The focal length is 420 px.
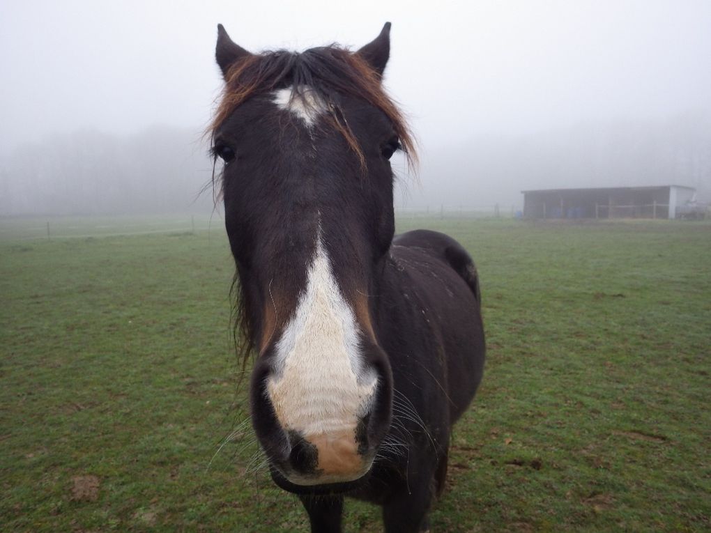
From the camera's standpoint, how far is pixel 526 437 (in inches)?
166

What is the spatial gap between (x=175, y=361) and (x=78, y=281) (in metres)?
8.60

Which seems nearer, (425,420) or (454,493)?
(425,420)

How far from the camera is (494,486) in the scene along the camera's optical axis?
3561 mm

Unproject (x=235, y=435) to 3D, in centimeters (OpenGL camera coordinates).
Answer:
(-52, -73, -179)

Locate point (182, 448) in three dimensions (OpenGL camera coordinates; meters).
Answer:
(-1.71, -1.81, -4.13)

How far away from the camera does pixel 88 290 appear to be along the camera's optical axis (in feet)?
37.7

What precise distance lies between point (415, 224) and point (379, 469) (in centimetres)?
3571

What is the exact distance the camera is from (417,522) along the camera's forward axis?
232 cm

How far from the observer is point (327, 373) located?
1161 mm

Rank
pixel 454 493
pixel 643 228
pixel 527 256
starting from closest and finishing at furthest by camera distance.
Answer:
pixel 454 493 < pixel 527 256 < pixel 643 228

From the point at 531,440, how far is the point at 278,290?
378 cm

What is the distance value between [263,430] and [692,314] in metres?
9.60

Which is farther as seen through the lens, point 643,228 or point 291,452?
point 643,228

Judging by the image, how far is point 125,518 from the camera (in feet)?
10.7

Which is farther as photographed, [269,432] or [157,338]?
[157,338]

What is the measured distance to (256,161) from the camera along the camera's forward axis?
5.62 feet

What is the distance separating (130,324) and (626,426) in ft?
27.3

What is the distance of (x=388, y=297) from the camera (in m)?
2.36

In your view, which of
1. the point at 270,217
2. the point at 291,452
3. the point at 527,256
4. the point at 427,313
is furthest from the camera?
the point at 527,256

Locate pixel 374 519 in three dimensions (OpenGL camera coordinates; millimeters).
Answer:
(152, -2005, -3301)

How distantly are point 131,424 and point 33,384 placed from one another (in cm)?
209

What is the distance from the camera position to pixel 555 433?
4254 mm
